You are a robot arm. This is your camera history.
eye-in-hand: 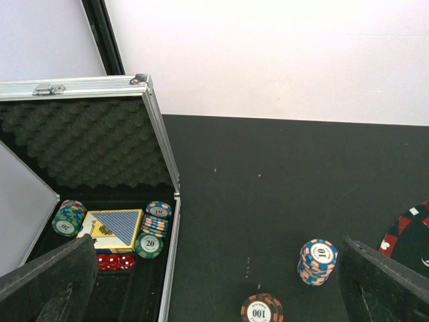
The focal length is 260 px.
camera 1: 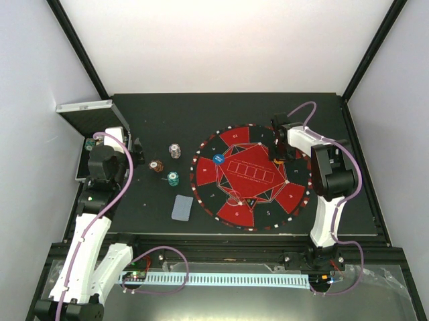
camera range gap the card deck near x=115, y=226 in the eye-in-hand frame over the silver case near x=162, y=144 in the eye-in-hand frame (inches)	2.3
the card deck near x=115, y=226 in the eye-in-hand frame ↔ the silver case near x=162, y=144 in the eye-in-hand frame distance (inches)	6.1
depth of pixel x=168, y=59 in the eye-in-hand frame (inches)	22.1
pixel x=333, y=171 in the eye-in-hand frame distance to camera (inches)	19.6
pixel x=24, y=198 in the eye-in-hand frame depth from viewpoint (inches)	14.3
